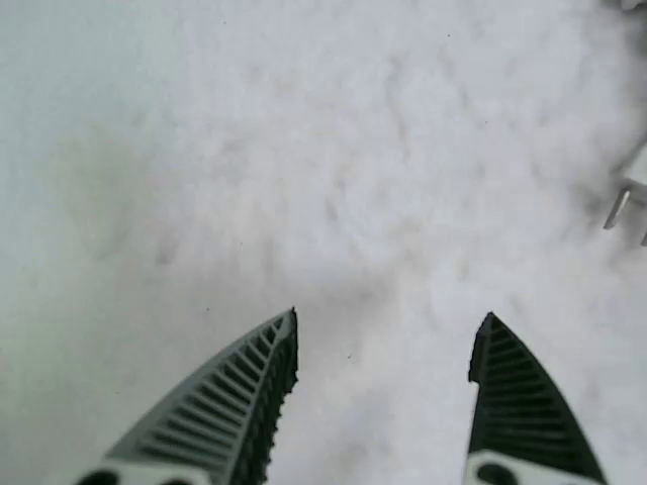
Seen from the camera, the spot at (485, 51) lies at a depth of 0.170 meters.
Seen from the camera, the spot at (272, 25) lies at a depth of 0.188 meters.
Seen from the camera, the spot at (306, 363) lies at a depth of 0.166 meters.
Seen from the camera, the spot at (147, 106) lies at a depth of 0.194 meters.
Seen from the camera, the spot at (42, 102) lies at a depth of 0.205 meters.
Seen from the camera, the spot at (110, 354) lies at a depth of 0.181 meters.
